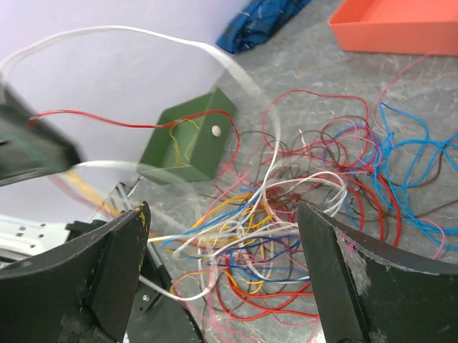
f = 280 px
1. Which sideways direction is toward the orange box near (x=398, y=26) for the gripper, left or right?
Right
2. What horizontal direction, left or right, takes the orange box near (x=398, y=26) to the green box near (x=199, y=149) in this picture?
Left
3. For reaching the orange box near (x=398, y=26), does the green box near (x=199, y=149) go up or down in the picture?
Up
